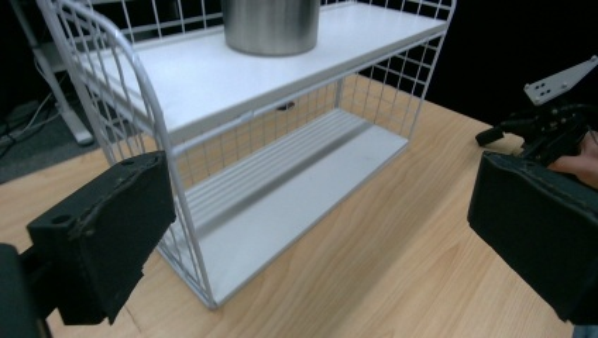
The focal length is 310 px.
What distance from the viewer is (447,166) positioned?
49.1cm

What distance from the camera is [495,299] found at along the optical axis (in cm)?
32.2

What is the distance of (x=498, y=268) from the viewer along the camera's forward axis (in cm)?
35.1

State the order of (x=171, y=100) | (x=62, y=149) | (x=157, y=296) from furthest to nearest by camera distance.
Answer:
(x=62, y=149), (x=157, y=296), (x=171, y=100)

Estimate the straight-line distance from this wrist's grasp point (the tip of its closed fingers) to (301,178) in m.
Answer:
0.316

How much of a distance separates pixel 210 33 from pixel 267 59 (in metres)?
0.089

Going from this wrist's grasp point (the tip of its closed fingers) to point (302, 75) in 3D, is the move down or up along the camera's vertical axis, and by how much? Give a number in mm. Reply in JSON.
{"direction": "up", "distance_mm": 74}

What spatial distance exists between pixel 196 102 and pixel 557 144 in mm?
478

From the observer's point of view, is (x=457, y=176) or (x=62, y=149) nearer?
(x=457, y=176)

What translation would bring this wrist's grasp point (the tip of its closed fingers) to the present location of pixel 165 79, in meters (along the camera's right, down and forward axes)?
(-0.110, -0.069, 0.117)

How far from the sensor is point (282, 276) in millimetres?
328

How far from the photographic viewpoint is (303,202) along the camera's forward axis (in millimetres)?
394

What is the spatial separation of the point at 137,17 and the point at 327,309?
210.9 centimetres

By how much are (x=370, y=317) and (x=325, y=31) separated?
0.976 ft

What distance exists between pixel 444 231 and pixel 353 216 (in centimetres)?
11.7

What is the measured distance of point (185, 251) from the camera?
13.09 inches

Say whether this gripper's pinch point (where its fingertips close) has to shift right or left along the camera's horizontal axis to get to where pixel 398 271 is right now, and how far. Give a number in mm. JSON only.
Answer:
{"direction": "right", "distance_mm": 101}

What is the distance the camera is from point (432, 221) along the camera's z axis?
39.9 centimetres

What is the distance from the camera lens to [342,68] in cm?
26.0

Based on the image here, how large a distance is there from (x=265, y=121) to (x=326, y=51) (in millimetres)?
280

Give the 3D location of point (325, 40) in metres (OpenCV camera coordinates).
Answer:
(0.026, -0.128, 0.303)

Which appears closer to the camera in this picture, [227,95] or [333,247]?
[227,95]

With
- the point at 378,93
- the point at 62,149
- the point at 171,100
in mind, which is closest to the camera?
the point at 171,100

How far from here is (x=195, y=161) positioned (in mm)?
453

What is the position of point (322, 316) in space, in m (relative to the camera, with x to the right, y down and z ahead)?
(0.023, 0.144, 0.299)

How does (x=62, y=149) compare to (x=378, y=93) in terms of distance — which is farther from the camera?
(x=62, y=149)

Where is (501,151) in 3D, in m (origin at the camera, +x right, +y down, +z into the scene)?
(0.350, -0.031, 0.527)
